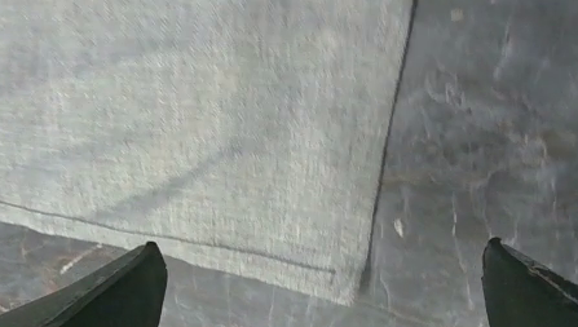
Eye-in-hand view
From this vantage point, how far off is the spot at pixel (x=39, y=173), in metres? 0.267 meters
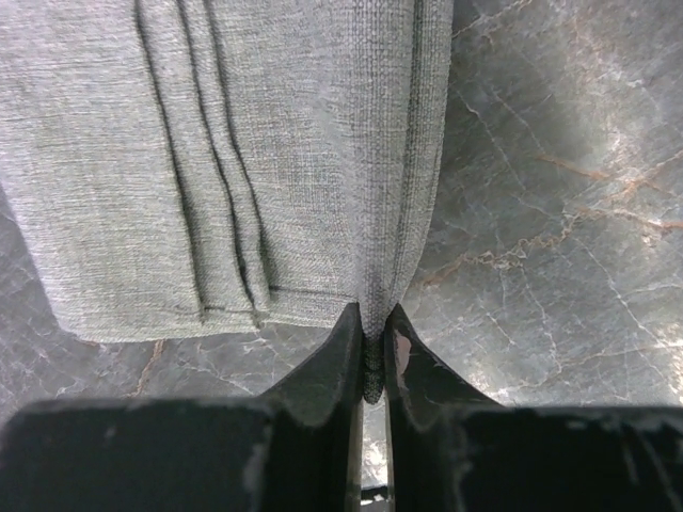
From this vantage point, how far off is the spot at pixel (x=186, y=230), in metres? 0.158 meters
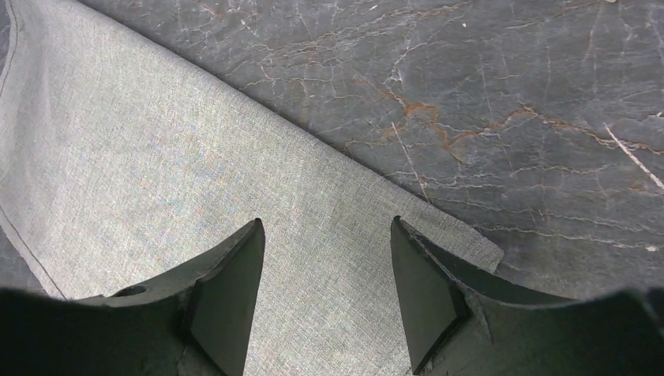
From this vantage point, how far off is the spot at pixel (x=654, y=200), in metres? 0.130 meters
